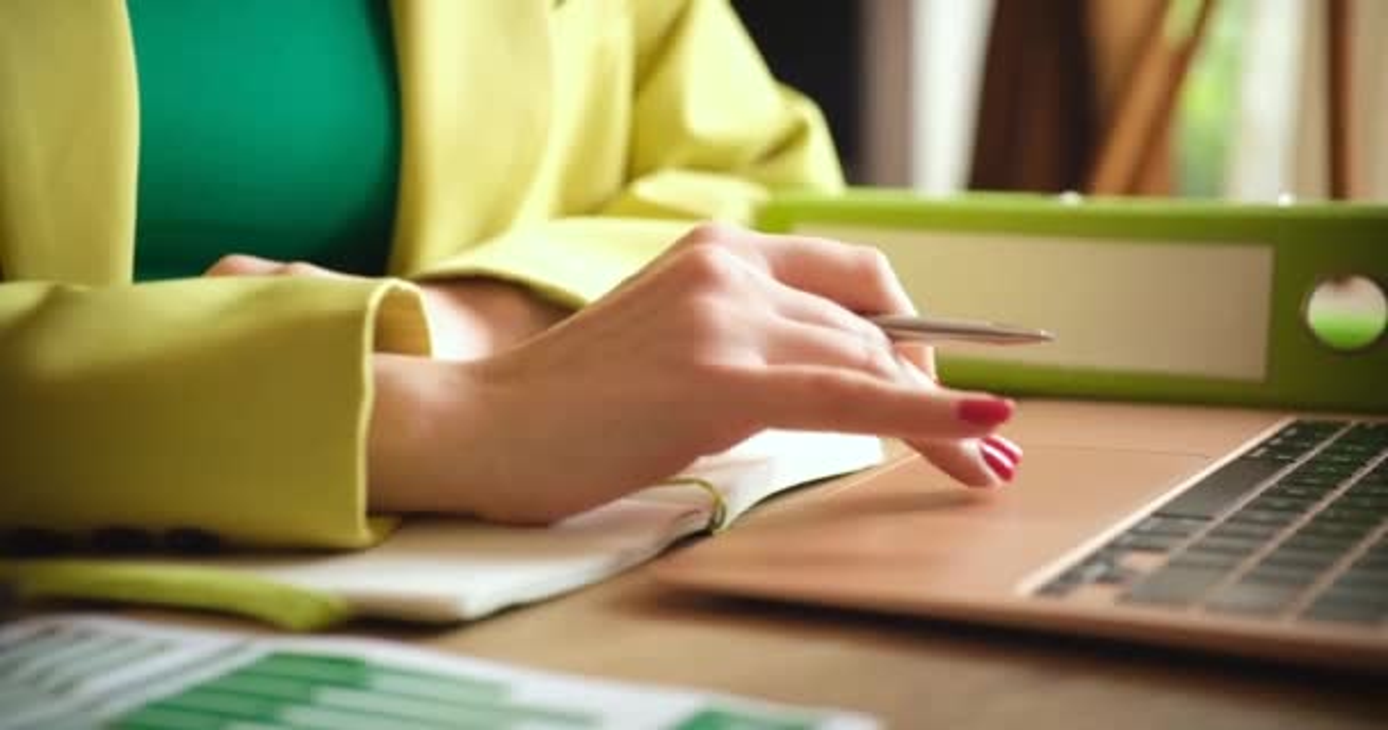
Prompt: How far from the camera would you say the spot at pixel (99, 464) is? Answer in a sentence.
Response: Along the camera's viewing axis, the spot at pixel (99, 464) is 71.4 centimetres out.

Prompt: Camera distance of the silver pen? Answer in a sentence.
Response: The range from the camera to the silver pen is 77.6 centimetres.

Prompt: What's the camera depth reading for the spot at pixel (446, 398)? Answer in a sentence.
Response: The spot at pixel (446, 398) sits 72.5 centimetres from the camera.

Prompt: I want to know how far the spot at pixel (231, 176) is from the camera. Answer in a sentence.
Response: The distance from the camera to the spot at pixel (231, 176) is 92.4 centimetres.

